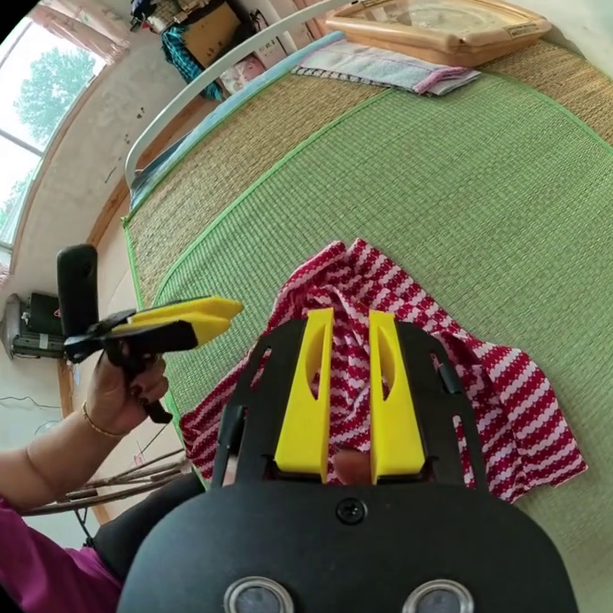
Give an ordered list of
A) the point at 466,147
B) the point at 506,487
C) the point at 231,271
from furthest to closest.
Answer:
the point at 231,271 > the point at 466,147 > the point at 506,487

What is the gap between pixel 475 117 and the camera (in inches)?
10.29

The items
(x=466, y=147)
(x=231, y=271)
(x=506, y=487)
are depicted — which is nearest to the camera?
(x=506, y=487)

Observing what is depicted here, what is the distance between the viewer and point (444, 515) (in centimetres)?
3.7

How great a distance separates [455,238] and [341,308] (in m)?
0.157

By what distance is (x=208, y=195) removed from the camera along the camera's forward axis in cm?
47.8

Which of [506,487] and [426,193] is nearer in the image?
[506,487]

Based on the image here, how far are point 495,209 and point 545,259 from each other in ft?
0.280

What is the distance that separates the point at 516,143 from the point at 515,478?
0.434 metres

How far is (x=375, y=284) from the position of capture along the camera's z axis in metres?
0.277

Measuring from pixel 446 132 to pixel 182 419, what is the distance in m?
0.583

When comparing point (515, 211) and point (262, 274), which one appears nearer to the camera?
point (515, 211)

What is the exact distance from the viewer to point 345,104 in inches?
14.89

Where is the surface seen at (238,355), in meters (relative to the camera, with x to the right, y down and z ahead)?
(-0.098, 0.068, 0.349)

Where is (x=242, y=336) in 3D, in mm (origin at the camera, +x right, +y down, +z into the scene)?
(-93, 41, 354)

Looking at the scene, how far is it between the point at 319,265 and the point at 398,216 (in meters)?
0.116

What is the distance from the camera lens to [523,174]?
0.714 feet

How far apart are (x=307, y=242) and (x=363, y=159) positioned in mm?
151

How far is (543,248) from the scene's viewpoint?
19.6 cm

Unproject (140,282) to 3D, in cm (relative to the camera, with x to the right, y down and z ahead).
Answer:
(-39.2, -6.0, 52.8)

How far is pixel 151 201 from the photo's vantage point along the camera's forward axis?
599 mm

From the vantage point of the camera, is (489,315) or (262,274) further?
(262,274)

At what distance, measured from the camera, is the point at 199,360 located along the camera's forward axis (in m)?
0.386
